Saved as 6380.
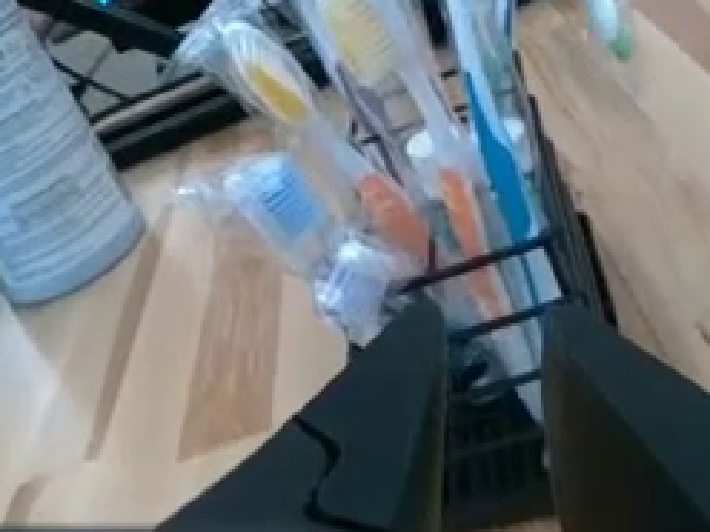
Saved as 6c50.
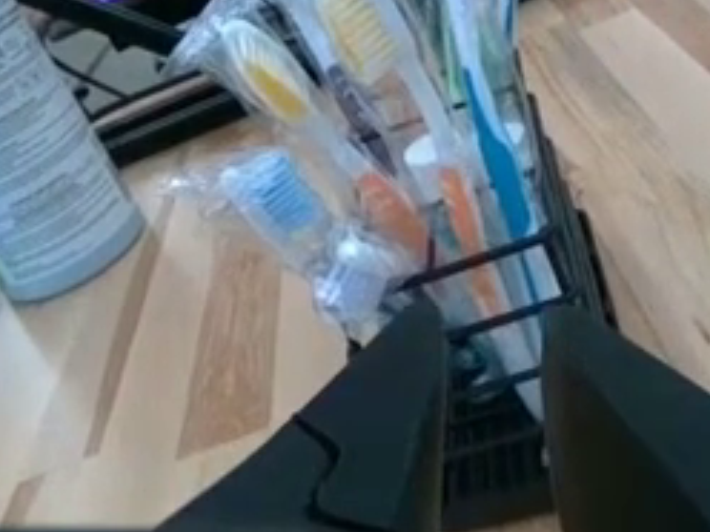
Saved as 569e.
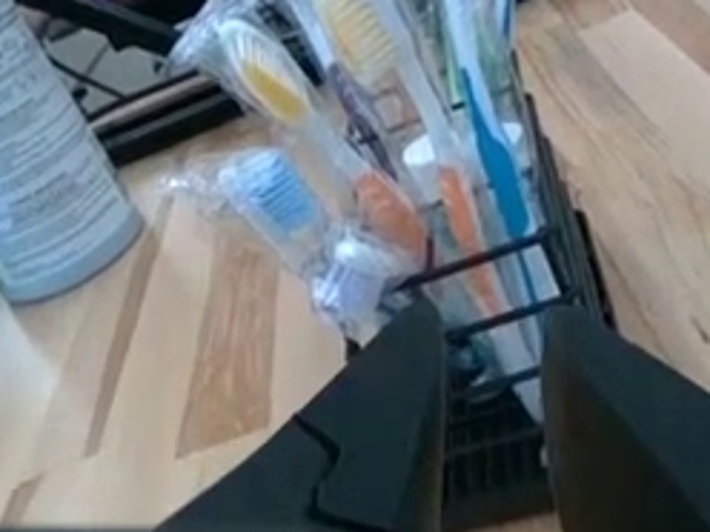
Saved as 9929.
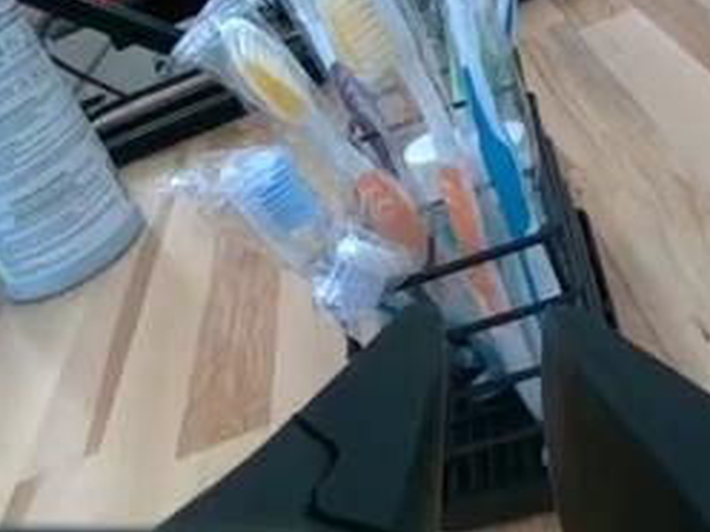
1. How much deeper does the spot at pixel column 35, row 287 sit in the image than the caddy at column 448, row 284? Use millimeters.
367 millimetres more distance.
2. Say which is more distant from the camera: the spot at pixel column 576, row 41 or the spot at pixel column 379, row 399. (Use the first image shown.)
The spot at pixel column 576, row 41 is deeper.
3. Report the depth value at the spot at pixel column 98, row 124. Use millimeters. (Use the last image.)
Somewhere near 856 millimetres.
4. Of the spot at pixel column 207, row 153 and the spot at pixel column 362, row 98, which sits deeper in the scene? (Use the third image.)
The spot at pixel column 207, row 153 is the farther one.
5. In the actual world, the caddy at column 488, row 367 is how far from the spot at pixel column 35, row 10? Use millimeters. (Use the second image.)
approx 589 millimetres
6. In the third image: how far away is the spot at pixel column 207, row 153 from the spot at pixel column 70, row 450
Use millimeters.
Just about 318 millimetres.
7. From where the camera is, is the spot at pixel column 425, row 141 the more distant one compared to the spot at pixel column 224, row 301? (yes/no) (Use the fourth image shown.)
no
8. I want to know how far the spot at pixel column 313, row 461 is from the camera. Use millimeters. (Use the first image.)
70 millimetres, roughly.
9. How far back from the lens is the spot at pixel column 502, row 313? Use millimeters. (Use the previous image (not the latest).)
Roughly 253 millimetres.
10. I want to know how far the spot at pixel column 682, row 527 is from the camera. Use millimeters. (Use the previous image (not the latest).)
Roughly 65 millimetres.
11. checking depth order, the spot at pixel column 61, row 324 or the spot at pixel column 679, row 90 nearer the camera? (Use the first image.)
The spot at pixel column 679, row 90, it seems.
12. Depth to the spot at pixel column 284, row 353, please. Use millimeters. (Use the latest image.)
456 millimetres.
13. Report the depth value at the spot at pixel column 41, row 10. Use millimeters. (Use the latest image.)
Roughly 728 millimetres from the viewpoint.
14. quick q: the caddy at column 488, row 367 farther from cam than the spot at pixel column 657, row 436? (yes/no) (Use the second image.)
yes
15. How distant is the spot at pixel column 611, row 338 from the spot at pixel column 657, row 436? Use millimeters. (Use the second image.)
Straight line: 22 millimetres.
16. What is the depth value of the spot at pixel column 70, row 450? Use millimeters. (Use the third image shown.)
It's roughly 464 millimetres from the lens.
